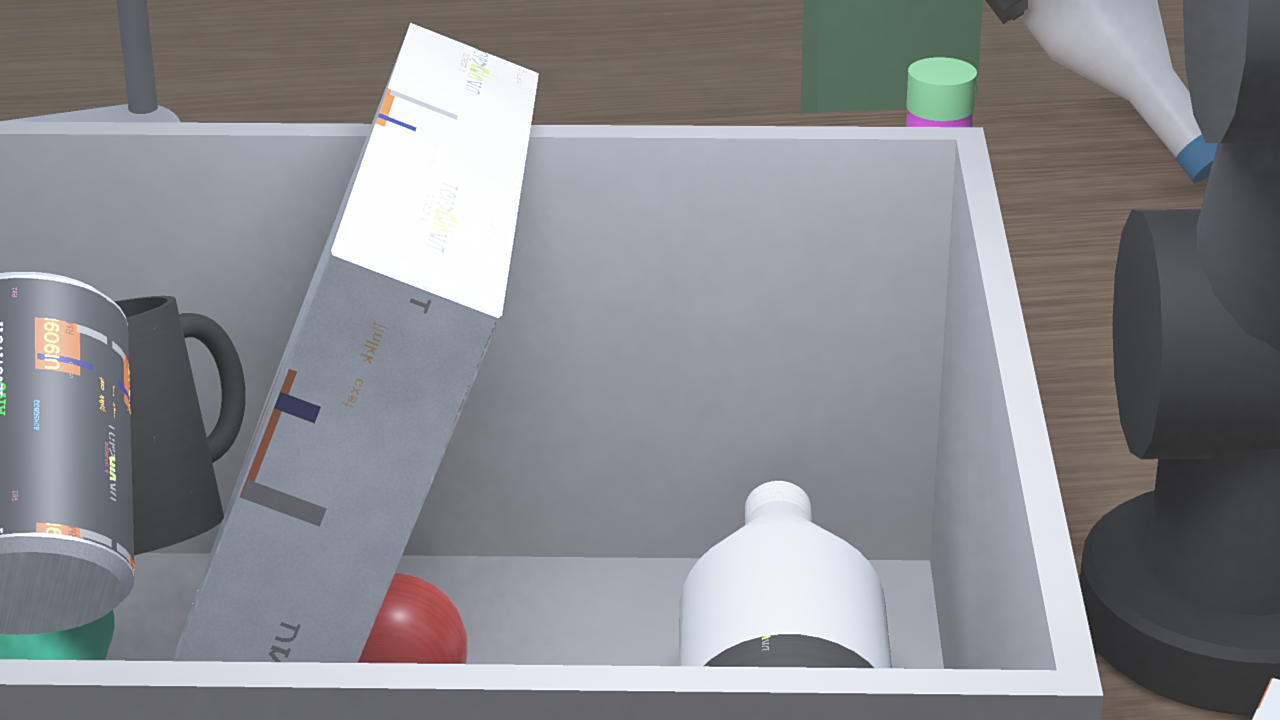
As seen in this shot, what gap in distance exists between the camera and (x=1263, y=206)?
3.333ft

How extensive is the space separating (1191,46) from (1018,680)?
31.5 centimetres

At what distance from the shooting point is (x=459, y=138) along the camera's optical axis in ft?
3.29

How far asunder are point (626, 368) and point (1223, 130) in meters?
0.33

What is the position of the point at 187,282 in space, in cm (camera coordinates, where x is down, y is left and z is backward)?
(-3.4, 20.0, -117.2)

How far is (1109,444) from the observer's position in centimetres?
133.1

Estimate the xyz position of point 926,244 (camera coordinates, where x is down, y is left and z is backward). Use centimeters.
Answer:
(-5.0, -12.5, -115.4)

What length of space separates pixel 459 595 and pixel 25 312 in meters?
0.34

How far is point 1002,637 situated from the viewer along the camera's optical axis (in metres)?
0.95

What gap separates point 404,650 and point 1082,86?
2.79m

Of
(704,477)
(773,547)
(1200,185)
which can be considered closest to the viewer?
(773,547)

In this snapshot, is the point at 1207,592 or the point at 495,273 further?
the point at 1207,592

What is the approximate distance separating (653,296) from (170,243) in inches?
8.41

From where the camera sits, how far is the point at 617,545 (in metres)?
1.24

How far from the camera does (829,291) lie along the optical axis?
1.17m

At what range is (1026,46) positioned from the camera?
12.469ft

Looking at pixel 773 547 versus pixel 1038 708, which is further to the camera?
pixel 773 547

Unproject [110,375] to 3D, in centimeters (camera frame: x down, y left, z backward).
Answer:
(0.5, 18.6, -93.2)

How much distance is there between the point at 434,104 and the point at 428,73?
0.125 feet

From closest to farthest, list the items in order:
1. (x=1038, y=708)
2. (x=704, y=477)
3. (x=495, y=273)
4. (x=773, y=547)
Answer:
(x=1038, y=708)
(x=495, y=273)
(x=773, y=547)
(x=704, y=477)

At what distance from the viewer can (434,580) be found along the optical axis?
122.5 centimetres

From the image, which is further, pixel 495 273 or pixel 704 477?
pixel 704 477

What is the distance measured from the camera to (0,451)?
0.89 m
